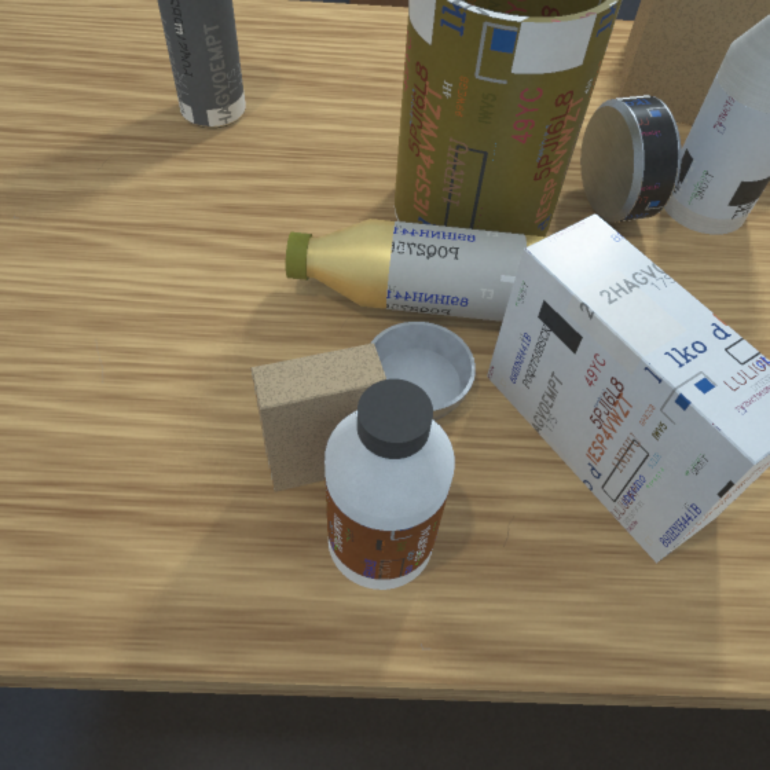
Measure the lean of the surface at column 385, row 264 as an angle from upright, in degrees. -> 46
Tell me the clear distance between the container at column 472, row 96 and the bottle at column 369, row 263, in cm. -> 0.9
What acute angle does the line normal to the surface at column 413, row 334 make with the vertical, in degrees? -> 78
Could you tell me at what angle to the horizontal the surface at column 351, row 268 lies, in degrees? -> 59
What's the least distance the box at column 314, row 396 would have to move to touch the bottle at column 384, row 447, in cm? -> 1.3
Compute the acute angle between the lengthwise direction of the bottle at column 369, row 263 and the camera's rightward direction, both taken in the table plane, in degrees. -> 5
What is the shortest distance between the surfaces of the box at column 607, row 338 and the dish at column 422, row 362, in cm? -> 1.3
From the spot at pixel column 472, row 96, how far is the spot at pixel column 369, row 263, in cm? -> 11.1
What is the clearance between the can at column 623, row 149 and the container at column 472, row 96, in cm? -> 2.9
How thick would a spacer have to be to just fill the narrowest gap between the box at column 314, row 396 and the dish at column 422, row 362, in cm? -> 1.1
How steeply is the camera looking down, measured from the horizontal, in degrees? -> 55
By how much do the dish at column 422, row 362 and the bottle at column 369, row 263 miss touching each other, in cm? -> 1.3
